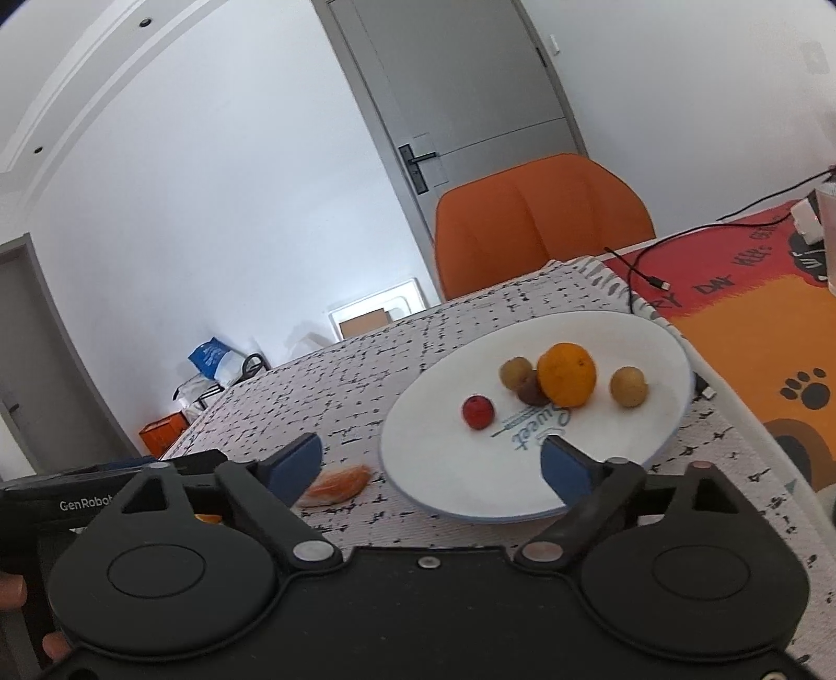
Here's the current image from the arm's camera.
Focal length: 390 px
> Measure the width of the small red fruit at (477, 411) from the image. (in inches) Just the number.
1.0
